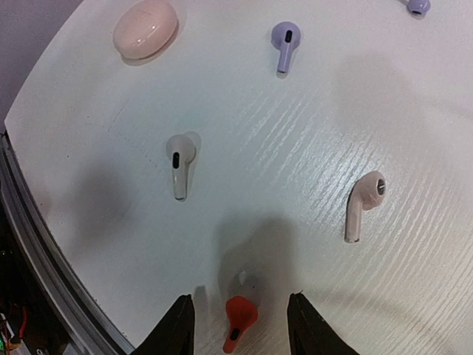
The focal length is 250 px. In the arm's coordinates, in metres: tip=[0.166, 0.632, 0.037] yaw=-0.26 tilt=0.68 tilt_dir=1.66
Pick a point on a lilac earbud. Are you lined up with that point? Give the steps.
Lilac earbud: at (284, 41)
Spot straight below the gripper: (251, 294)
Gap right in the picture ≈ 0.026 m
Gap up in the picture ≈ 0.125 m
Picture right, in the arm's axes = (cos(yaw), sin(yaw)) = (cos(-0.26), sin(-0.26)) = (0.966, -0.257)
Picture up, in the arm's axes = (-sin(yaw), cos(yaw)) = (0.257, 0.966)
Move = gap right × picture right + gap up × picture up = 0.026 × (0.966, -0.257) + 0.125 × (0.257, 0.966) = (0.057, 0.114) m
Target = tip + move = (0.166, 0.632) + (0.057, 0.114) = (0.223, 0.746) m
Length of the move = √(0.057² + 0.114²) = 0.127 m
Lined up (within 0.02 m)? 0.127 ≥ 0.02, so no
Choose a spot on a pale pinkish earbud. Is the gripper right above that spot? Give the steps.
Pale pinkish earbud: at (362, 203)
Spot straight below the gripper: (251, 294)
Gap right in the picture ≈ 0.053 m
Gap up in the picture ≈ 0.040 m
Picture right, in the arm's axes = (cos(yaw), sin(yaw)) = (cos(-0.26), sin(-0.26)) = (0.966, -0.257)
Picture up, in the arm's axes = (-sin(yaw), cos(yaw)) = (0.257, 0.966)
Move = gap right × picture right + gap up × picture up = 0.053 × (0.966, -0.257) + 0.040 × (0.257, 0.966) = (0.061, 0.025) m
Target = tip + move = (0.166, 0.632) + (0.061, 0.025) = (0.227, 0.657) m
Length of the move = √(0.061² + 0.025²) = 0.066 m
Lined up (within 0.02 m)? 0.066 ≥ 0.02, so no
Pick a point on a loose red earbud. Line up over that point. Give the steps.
Loose red earbud: at (238, 319)
Spot straight below the gripper: (251, 294)
Gap right in the picture ≈ -0.004 m
Gap up in the picture ≈ -0.011 m
Picture right, in the arm's axes = (cos(yaw), sin(yaw)) = (cos(-0.26), sin(-0.26)) = (0.966, -0.257)
Picture up, in the arm's axes = (-sin(yaw), cos(yaw)) = (0.257, 0.966)
Move = gap right × picture right + gap up × picture up = -0.004 × (0.966, -0.257) + (-0.011) × (0.257, 0.966) = (-0.007, -0.010) m
Target = tip + move = (0.166, 0.632) + (-0.007, -0.010) = (0.159, 0.622) m
Length of the move = √((-0.007)² + (-0.010)²) = 0.012 m
Lined up before the move (within 0.02 m)? 0.012 < 0.02, so yes
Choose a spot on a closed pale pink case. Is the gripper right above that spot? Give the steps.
Closed pale pink case: at (145, 28)
Spot straight below the gripper: (251, 294)
Gap right in the picture ≈ -0.062 m
Gap up in the picture ≈ 0.159 m
Picture right, in the arm's axes = (cos(yaw), sin(yaw)) = (cos(-0.26), sin(-0.26)) = (0.966, -0.257)
Picture up, in the arm's axes = (-sin(yaw), cos(yaw)) = (0.257, 0.966)
Move = gap right × picture right + gap up × picture up = -0.062 × (0.966, -0.257) + 0.159 × (0.257, 0.966) = (-0.019, 0.170) m
Target = tip + move = (0.166, 0.632) + (-0.019, 0.170) = (0.147, 0.802) m
Length of the move = √((-0.019)² + 0.170²) = 0.171 m
Lined up (within 0.02 m)? 0.171 ≥ 0.02, so no
